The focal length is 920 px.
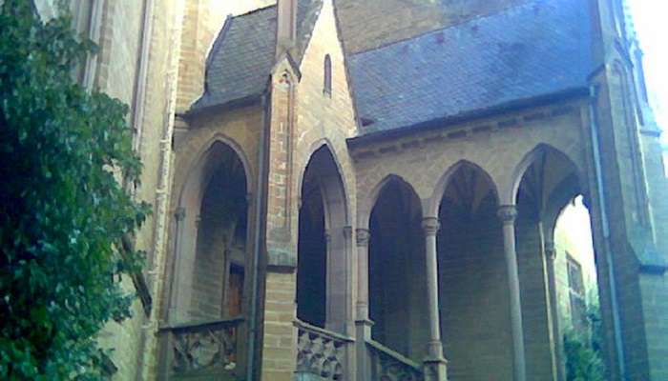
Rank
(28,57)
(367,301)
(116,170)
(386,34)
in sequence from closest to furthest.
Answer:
1. (28,57)
2. (116,170)
3. (367,301)
4. (386,34)

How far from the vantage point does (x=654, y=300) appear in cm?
1334

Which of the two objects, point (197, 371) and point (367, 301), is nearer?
point (197, 371)

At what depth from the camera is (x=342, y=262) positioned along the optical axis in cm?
1527

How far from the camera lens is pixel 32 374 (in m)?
4.46

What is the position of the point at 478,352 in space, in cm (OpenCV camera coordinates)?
(263, 296, 1681)

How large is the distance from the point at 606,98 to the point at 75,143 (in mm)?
11454

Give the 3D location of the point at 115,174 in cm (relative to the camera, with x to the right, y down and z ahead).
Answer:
(-242, -17, 1027)

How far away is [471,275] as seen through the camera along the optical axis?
17.4 metres

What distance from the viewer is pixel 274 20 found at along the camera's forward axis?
57.3 ft

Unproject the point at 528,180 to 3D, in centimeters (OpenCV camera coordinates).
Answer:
(358, -18, 1706)

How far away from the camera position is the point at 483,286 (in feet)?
56.6

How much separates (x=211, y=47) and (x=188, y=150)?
2951 millimetres

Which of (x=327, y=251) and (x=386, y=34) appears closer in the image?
(x=327, y=251)

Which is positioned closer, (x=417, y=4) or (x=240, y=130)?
(x=240, y=130)

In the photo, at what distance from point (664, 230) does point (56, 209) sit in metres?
12.5

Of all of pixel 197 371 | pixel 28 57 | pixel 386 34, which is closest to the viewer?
pixel 28 57

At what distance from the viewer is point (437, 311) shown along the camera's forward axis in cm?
1530

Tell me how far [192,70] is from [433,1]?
875cm

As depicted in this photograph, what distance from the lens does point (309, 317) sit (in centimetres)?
1781

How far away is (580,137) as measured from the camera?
1498 cm

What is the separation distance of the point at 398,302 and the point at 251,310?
519 centimetres

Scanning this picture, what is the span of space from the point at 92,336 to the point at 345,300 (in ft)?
31.0
